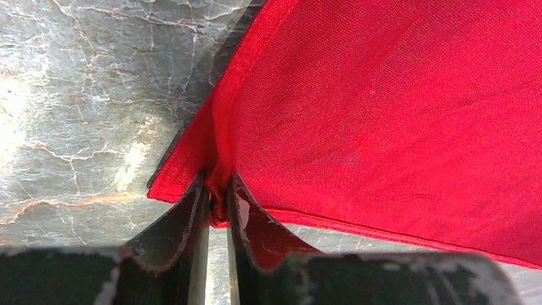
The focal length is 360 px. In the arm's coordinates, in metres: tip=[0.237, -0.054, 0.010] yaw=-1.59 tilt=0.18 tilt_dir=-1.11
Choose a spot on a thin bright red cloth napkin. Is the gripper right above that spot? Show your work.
Thin bright red cloth napkin: pixel (383, 114)
Spot straight below the gripper: (215, 173)
Offset right in the image ≈ 0.067 m
Offset up in the image ≈ 0.025 m
Image right, in the arm's axes = (cos(yaw), sin(yaw)) = (cos(-1.59), sin(-1.59)) = (-0.019, -1.000)
Image up, in the arm's axes = (-sin(yaw), cos(yaw)) = (1.000, -0.019)
Move = offset right × image right + offset up × image up = 0.067 × (-0.019, -1.000) + 0.025 × (1.000, -0.019) = (0.024, -0.067) m
New position = tip + move = (0.237, -0.054) + (0.024, -0.067) = (0.261, -0.121) m
Distance to move = √(0.024² + (-0.067)²) = 0.071 m
Lined up (within 0.02 m)? 0.071 ≥ 0.02, so no
